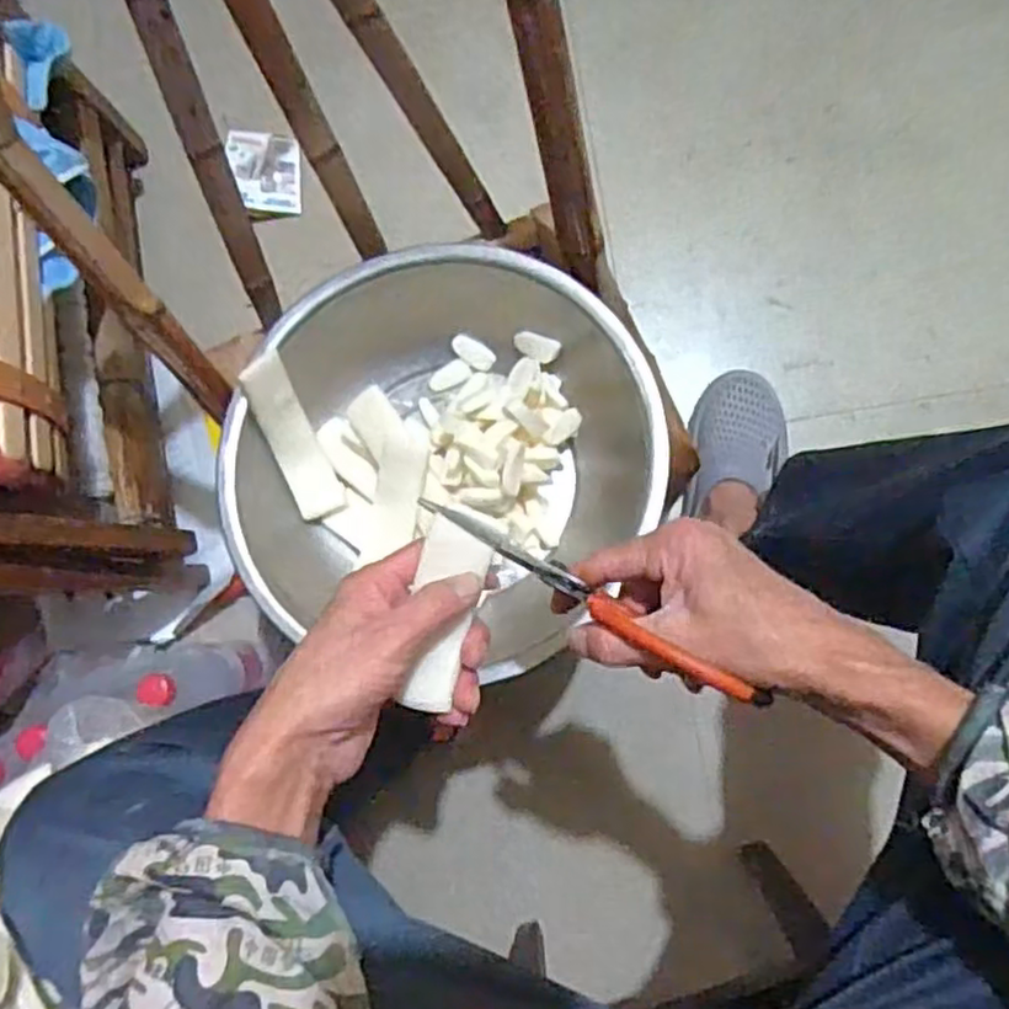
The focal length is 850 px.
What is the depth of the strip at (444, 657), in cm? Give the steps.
Edges: (463, 528), (414, 709)
Actual size: about 10.4 cm
Apparent size = sqrt((463 - 414)^2 + (709 - 528)^2) = 188 px
Depth = focal length * actual size / apparent size = 850 * 10.4 / 188 = 47.0 cm
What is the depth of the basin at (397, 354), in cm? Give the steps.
Edges: (216, 465), (669, 463)
Actual size: about 36.4 cm
Apparent size = sqrt((669 - 216)^2 + (465 - 463)^2) = 453 px
Depth = focal length * actual size / apparent size = 850 * 36.4 / 453 = 68.3 cm
